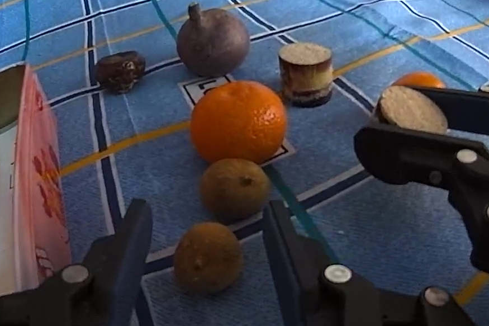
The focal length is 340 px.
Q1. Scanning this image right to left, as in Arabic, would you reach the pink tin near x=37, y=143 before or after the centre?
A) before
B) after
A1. B

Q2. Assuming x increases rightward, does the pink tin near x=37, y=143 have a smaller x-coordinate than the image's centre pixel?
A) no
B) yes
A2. B

